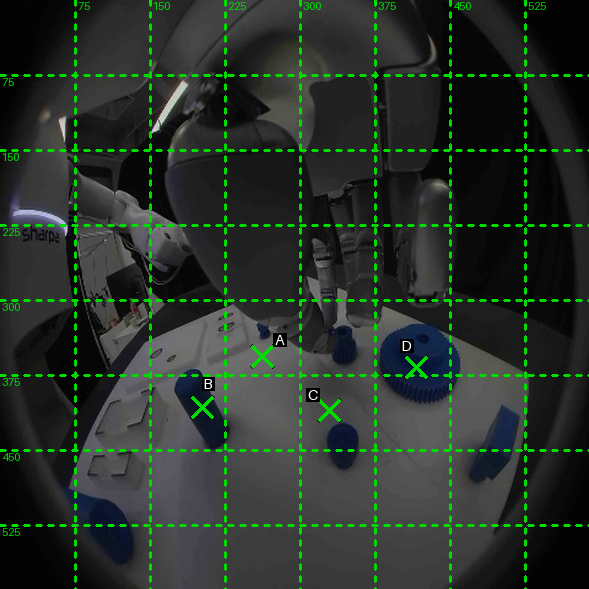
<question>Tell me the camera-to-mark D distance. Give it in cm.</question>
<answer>9 cm</answer>
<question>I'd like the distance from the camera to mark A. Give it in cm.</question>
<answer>17 cm</answer>
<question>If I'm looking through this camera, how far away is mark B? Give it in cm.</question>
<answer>7 cm</answer>
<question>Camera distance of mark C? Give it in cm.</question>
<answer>8 cm</answer>
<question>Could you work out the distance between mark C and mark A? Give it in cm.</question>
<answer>10 cm</answer>
